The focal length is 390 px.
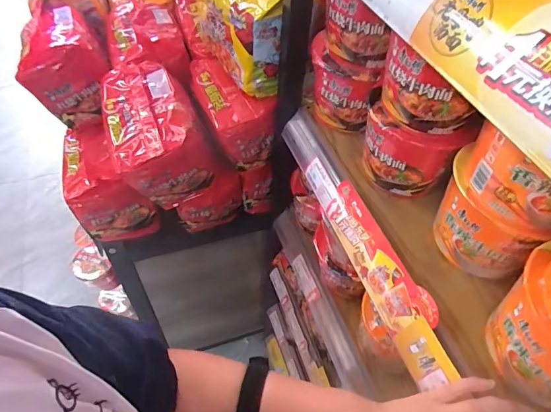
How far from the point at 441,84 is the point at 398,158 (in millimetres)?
114

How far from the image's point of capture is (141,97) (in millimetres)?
634

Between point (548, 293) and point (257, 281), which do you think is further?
point (257, 281)

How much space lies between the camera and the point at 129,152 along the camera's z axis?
59.7 cm

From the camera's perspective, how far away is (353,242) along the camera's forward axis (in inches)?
19.01

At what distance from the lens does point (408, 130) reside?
430mm

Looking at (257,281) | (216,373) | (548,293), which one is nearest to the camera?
(548,293)

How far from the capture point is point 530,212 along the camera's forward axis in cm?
33.3

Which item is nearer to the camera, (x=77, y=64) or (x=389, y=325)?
(x=389, y=325)

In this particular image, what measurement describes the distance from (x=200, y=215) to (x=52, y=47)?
0.368 metres

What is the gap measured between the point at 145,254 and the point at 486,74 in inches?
29.77

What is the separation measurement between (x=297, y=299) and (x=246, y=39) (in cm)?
56.5

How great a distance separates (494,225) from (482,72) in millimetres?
186

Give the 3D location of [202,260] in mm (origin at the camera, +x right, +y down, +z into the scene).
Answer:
(-172, 129, 931)

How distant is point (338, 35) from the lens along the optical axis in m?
0.489

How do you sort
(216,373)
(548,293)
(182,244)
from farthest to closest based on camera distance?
(182,244) > (216,373) > (548,293)

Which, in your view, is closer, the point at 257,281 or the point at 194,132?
the point at 194,132

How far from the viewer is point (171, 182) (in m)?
0.644

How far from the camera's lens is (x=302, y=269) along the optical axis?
747 mm

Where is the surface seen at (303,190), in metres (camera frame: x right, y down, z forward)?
(0.051, -0.028, 0.697)

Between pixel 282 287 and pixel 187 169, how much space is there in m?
0.449

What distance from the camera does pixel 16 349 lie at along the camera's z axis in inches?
8.45

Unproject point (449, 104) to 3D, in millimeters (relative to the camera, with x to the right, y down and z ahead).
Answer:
(175, -102, 387)
